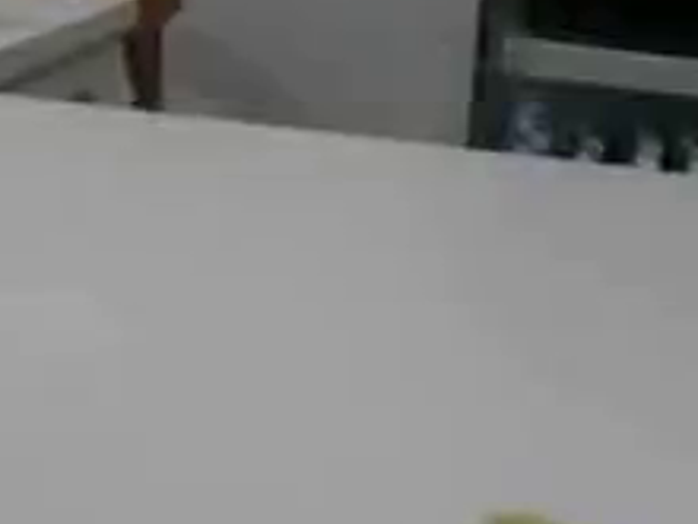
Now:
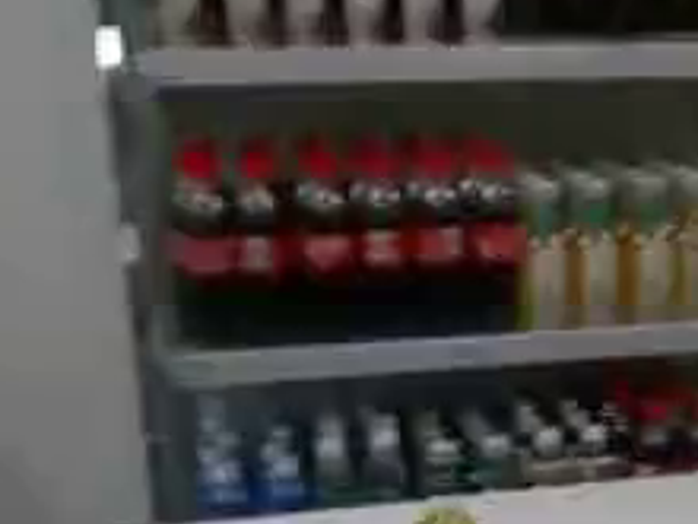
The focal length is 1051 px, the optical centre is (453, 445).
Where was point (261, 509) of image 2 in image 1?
hidden
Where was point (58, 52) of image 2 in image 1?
out of view
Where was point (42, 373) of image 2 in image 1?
[369, 48]
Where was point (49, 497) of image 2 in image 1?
hidden
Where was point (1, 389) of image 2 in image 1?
[328, 57]
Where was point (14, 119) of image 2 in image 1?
out of view
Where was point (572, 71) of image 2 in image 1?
out of view
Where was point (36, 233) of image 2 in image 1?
out of view
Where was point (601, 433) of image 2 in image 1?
out of view
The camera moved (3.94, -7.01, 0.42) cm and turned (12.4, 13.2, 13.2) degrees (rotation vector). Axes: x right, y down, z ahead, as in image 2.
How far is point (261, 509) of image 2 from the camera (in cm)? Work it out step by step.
Match in image 1: hidden, so can't triangulate
Depth ≈ 135.9 cm
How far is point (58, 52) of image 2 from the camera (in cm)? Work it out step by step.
Match in image 1: out of view, so can't triangulate
Depth ≈ 165.6 cm
